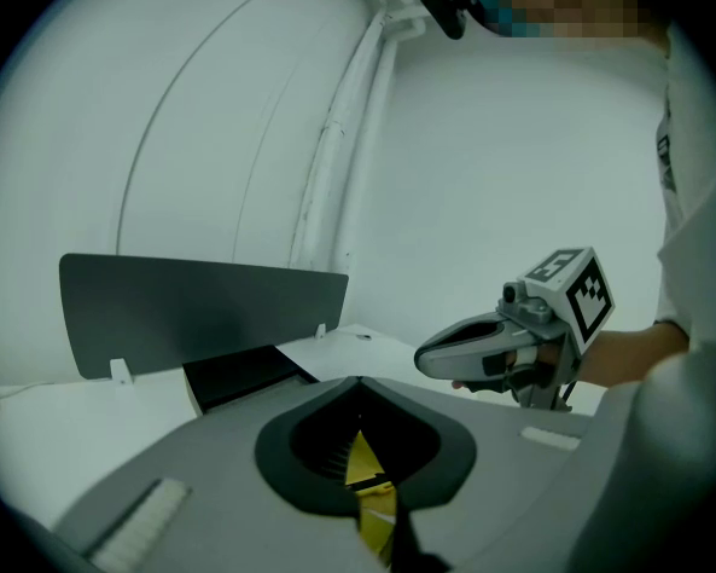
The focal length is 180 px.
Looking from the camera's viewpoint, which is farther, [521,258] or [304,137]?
[521,258]

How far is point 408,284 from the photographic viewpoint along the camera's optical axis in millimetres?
838

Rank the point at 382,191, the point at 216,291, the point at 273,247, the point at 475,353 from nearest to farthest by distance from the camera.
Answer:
the point at 475,353 < the point at 216,291 < the point at 273,247 < the point at 382,191

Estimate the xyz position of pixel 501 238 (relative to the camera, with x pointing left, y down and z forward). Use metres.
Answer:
(-0.613, -0.205, 0.647)

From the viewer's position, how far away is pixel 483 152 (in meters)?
0.65

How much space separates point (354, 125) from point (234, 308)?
3.122ft

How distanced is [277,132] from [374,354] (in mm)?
840

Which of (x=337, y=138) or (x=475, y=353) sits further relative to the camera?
(x=337, y=138)

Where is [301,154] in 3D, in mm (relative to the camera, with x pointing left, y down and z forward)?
(203, -475, 554)

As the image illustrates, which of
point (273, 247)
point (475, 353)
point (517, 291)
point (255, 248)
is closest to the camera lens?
point (475, 353)

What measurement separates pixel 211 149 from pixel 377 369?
2.605 feet

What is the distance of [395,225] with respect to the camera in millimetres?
864

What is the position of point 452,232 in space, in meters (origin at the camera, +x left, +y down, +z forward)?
(-0.420, -0.241, 0.743)

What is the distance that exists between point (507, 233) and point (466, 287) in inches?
11.67

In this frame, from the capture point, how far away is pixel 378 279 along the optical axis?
35.93 inches

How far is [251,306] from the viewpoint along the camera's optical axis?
427 mm

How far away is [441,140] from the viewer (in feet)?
2.42

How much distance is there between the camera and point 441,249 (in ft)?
2.52

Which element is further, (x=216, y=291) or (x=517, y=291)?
(x=216, y=291)

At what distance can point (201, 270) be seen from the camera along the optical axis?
11.93 inches

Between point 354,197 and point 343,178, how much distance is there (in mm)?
128

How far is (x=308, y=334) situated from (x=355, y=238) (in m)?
0.44

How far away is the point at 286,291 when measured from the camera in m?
0.51
